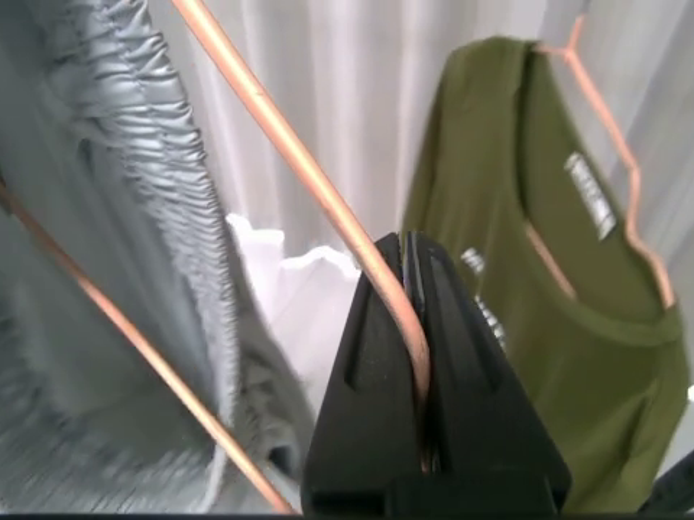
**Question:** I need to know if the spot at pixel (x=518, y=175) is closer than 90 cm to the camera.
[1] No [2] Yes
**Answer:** 2

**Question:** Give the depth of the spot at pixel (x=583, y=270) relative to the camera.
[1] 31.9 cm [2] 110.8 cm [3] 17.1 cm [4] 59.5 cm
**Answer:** 1

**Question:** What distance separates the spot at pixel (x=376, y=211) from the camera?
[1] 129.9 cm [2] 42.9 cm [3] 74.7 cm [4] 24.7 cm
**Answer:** 1

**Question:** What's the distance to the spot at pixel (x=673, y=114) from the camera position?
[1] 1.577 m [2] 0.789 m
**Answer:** 2

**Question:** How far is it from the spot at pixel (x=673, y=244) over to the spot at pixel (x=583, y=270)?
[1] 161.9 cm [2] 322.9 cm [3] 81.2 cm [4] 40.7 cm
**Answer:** 3

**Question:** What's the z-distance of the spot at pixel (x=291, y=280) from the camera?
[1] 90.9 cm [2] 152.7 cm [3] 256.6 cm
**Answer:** 2

